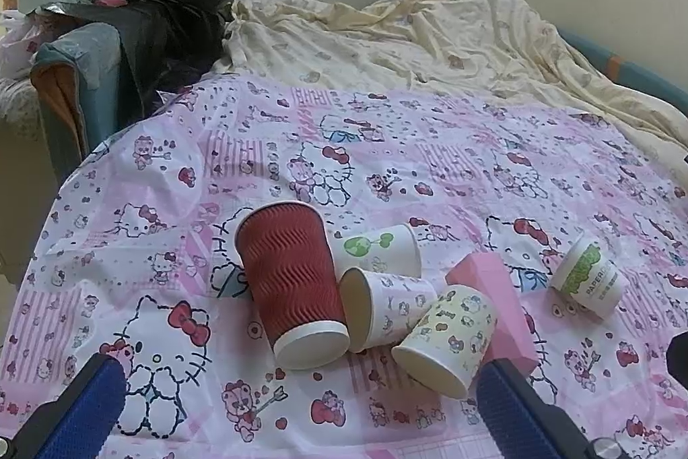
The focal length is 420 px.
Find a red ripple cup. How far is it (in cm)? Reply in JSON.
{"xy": [280, 241], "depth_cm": 34.3}
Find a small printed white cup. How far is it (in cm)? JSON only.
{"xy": [444, 350], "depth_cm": 27.0}
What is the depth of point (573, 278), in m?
0.372
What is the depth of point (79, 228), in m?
0.414
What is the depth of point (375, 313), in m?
0.308
